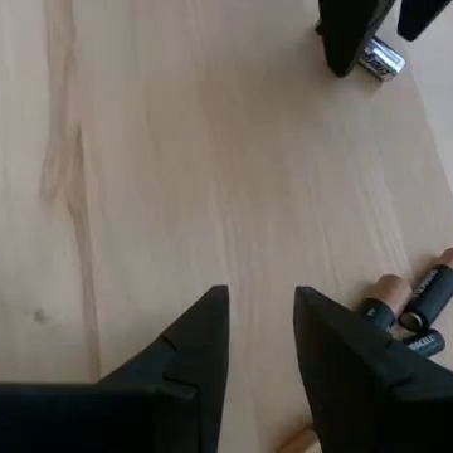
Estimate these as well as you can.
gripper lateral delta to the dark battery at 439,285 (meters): right 0.08
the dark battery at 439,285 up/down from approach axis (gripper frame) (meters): down 0.03
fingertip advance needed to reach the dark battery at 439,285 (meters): 0.06
